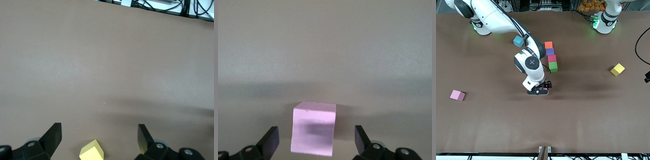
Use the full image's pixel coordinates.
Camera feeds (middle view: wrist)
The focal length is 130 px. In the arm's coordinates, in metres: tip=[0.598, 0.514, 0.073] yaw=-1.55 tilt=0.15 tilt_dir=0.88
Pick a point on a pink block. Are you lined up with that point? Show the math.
Pink block: at (314, 128)
Spot straight below the gripper: (319, 123)
Offset right in the picture: about -0.006 m
Offset up in the picture: about -0.008 m
Picture right, in the arm's axes = (cos(yaw), sin(yaw)) = (cos(-1.55), sin(-1.55)) = (0.021, -1.000)
Picture up, in the arm's axes = (-sin(yaw), cos(yaw)) = (1.000, 0.021)
Move = offset right * picture right + offset up * picture up = -0.006 * (0.021, -1.000) + (-0.008) * (1.000, 0.021) = (-0.008, 0.006) m
New position = tip + move = (0.598, 0.514) + (-0.008, 0.006) = (0.590, 0.520) m
Length of the move = sqrt((-0.008)^2 + 0.006^2) = 0.010 m
Lined up (within 0.02 m)? 0.010 < 0.02, so yes
